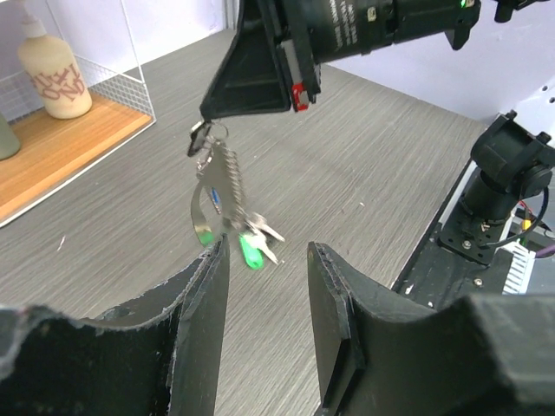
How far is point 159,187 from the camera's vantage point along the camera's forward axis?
1.690 feet

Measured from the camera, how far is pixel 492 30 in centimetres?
60.9

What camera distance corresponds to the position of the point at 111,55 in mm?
726

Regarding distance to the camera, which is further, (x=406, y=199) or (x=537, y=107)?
(x=406, y=199)

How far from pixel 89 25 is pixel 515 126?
2.469 feet

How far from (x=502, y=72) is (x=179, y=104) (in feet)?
2.04

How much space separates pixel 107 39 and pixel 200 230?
0.52 metres

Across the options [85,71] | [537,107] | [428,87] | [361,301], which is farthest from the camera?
[428,87]

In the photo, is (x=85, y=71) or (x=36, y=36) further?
(x=85, y=71)

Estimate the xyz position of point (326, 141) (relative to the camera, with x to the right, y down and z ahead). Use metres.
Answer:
(0.086, -0.121, 0.606)

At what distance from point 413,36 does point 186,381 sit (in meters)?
0.24

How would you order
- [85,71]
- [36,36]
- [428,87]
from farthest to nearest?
1. [428,87]
2. [85,71]
3. [36,36]

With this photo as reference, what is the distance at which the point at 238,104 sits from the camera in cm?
27.1

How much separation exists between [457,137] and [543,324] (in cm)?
69.1

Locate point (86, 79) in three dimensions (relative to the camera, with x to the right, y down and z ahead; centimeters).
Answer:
(-38.9, -26.5, 68.3)

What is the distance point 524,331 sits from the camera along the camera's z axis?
1.31 inches

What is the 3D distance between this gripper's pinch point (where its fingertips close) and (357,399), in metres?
0.08

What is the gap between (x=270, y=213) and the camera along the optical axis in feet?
1.61

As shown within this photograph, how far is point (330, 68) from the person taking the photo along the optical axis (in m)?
0.80

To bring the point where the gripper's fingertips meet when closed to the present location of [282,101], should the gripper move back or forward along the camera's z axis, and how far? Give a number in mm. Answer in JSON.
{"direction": "forward", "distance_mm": 110}

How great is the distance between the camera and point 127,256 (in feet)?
1.42

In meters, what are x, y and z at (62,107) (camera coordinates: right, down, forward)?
(-0.373, -0.176, 0.581)

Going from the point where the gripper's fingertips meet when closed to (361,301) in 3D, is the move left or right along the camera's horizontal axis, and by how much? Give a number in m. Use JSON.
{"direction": "right", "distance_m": 0.023}

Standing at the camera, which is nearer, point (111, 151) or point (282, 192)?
point (282, 192)

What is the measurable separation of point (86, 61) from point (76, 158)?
26.4 centimetres

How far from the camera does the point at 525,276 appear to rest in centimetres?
43.4

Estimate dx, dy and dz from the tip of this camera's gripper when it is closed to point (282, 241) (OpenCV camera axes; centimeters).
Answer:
(0.9, 2.4, 30.8)
